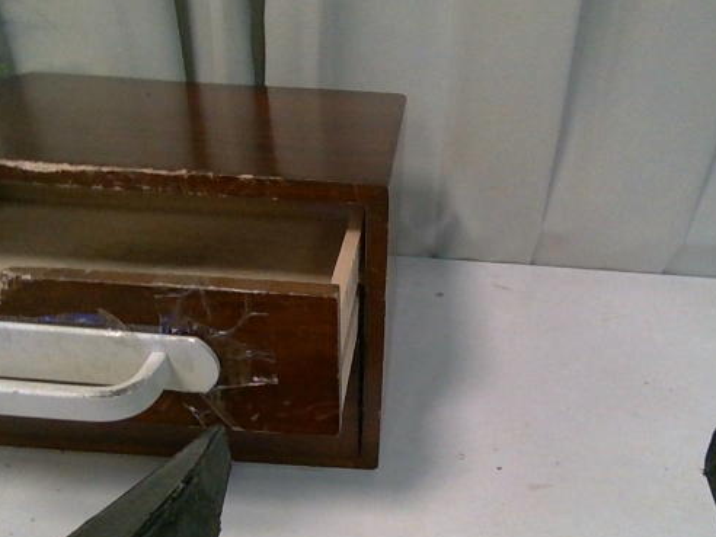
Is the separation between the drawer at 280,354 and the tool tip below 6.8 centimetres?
Nope
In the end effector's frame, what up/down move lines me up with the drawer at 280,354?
7.2 centimetres down
